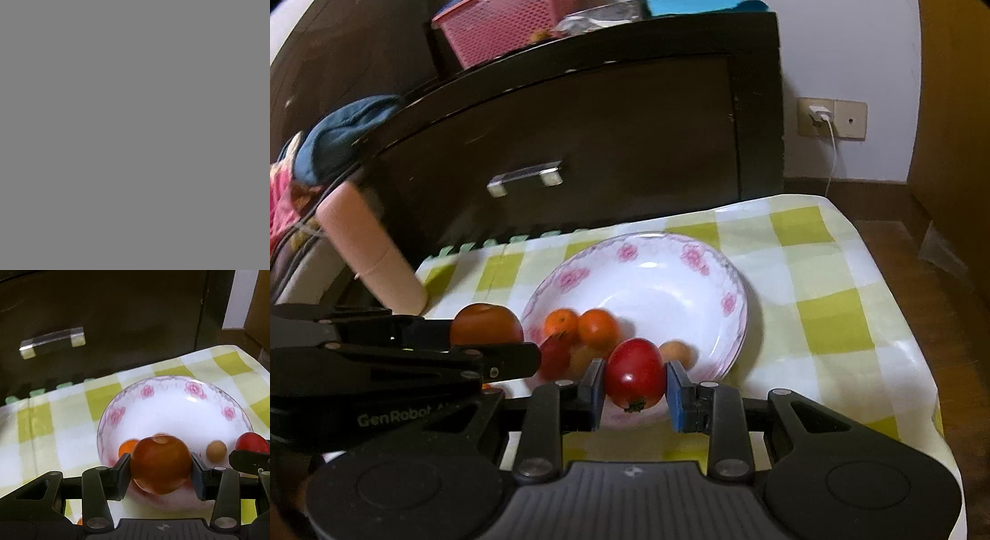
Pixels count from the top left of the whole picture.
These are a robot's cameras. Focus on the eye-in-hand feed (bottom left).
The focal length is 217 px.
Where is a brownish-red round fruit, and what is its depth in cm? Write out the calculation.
Position in the image: (161, 465)
Endpoints: (153, 435), (168, 493)
Span in the image = sqrt((168 - 153)^2 + (493 - 435)^2) = 60 px
Physical span ≈ 3.7 cm
Distance = focal length * physical span / span in the image = 217 * 3.7 / 60 = 13.4 cm
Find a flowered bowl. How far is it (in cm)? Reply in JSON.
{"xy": [178, 398], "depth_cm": 29.7}
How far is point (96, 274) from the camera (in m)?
0.217
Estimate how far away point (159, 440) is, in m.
0.133
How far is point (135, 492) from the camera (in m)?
0.199
